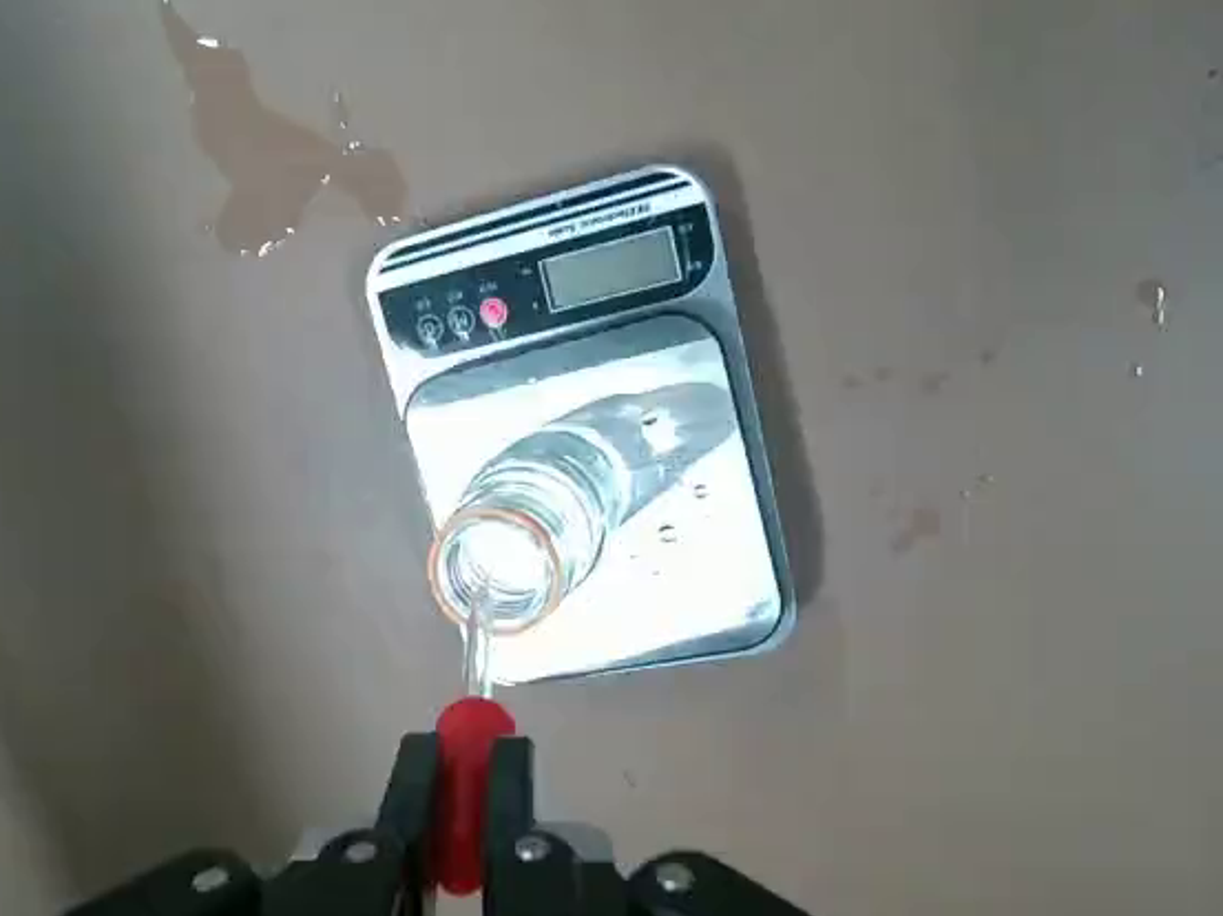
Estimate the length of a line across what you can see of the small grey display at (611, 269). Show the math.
Physical size ≈ 5.3 cm
Opposite edges: (545, 286), (675, 253)
Size in the image = √((675 - 545)² + (286 - 253)²) = 134 px
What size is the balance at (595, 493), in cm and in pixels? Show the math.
Physical size ≈ 20.0 cm
Opposite edges: (530, 202), (634, 666)
Size in the image = √((634 - 530)² + (666 - 202)²) = 476 px
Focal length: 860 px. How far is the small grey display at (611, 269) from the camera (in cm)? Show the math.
Distance = focal length · physical size / size in the image = 860 · 5.3 / 134 = 34.0 cm
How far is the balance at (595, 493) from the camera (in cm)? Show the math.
Distance = focal length · physical size / size in the image = 860 · 20.0 / 476 = 36.1 cm
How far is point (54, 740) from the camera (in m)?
0.501
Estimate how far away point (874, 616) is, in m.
0.370
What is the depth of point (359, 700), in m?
0.444
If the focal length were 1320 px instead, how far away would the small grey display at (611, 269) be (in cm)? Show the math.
Distance = focal length · physical size / size in the image = 1320 · 5.3 / 134 = 52.2 cm
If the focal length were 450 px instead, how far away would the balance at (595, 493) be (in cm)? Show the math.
Distance = focal length · physical size / size in the image = 450 · 20.0 / 476 = 18.9 cm
